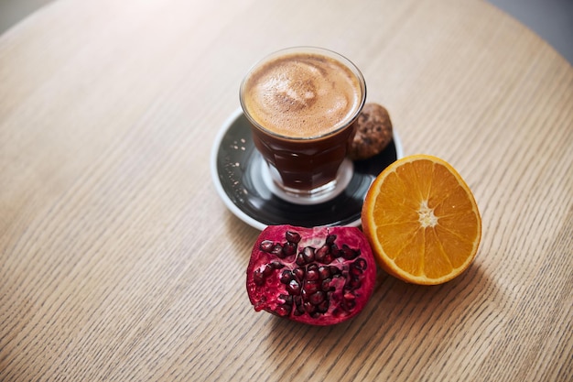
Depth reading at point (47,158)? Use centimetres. 50.9
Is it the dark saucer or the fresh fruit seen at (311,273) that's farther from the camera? dark saucer
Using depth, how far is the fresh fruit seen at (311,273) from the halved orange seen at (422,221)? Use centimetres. 7.3
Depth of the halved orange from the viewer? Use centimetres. 42.3
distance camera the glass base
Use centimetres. 48.6
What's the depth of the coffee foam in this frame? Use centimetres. 45.8
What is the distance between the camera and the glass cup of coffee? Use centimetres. 44.9
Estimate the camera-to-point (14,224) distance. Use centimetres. 47.8
